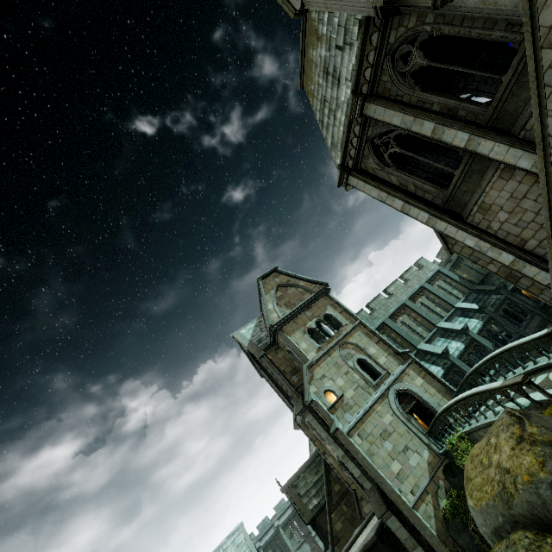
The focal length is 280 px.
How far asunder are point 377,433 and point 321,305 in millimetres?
9974

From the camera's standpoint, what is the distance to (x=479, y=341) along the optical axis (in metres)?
22.1

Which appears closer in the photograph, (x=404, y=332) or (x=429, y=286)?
(x=404, y=332)

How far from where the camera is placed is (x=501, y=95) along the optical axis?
345 inches

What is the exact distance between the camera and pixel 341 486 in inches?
928

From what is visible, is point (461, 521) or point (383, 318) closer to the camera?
point (461, 521)

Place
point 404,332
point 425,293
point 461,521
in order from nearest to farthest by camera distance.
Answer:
1. point 461,521
2. point 404,332
3. point 425,293

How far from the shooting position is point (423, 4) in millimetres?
8750

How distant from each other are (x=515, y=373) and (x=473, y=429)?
351 cm

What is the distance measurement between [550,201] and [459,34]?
20.6 feet

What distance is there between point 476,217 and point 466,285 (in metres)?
20.1

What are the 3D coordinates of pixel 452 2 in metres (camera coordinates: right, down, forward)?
(5.36, -8.32, 8.38)

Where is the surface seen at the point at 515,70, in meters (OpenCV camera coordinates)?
(7.18, -6.17, 8.28)

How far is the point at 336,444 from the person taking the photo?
18.5 m

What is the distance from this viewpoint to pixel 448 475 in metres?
15.3

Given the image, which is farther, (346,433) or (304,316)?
(304,316)

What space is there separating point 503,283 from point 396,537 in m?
22.6

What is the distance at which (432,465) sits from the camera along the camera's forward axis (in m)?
15.9

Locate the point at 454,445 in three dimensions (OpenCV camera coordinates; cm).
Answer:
(954, 908, 1479)

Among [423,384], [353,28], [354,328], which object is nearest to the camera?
[353,28]

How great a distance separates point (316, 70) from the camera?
15.2 m

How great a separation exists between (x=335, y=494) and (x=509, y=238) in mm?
23859

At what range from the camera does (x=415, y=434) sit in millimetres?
16938
